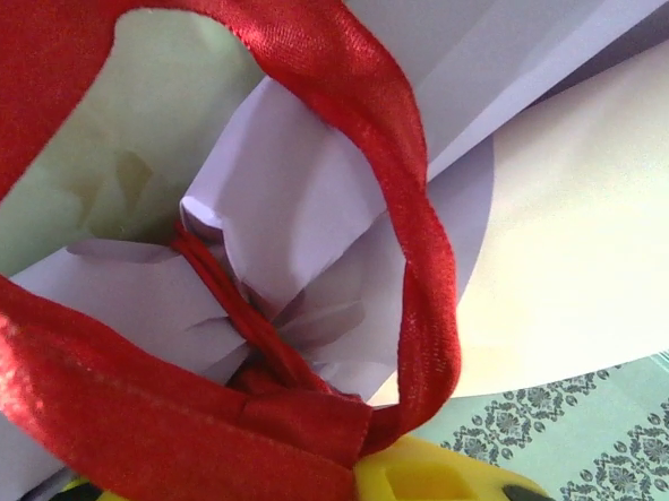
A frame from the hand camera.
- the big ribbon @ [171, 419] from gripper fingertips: 4.1 cm
